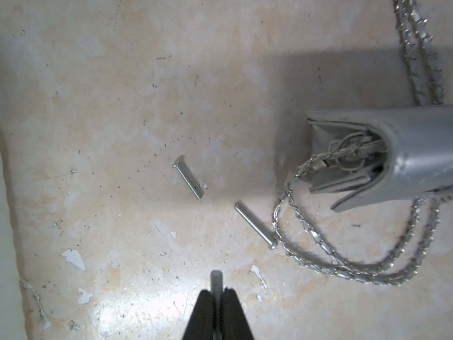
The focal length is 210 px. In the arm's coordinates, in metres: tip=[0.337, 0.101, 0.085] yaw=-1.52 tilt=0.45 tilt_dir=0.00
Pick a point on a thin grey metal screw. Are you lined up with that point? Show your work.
Thin grey metal screw: pixel (267, 235)
Spot straight below the gripper: (204, 249)
Error right in the image ≈ 0.049 m
Error up in the image ≈ 0.012 m
Image right, in the arm's axes = (cos(yaw), sin(yaw)) = (cos(-1.52), sin(-1.52)) = (0.051, -0.999)
Image up, in the arm's axes = (-sin(yaw), cos(yaw)) = (0.999, 0.051)
Move = error right · image right + error up · image up = 0.049 · (0.051, -0.999) + 0.012 · (0.999, 0.051) = (0.014, -0.048) m
Goal = tip + move = (0.337, 0.101) + (0.014, -0.048) = (0.351, 0.053) m
Length of the move = √(0.014² + (-0.048)²) = 0.050 m
Lined up (within 0.02 m)? 0.050 ≥ 0.02, so no
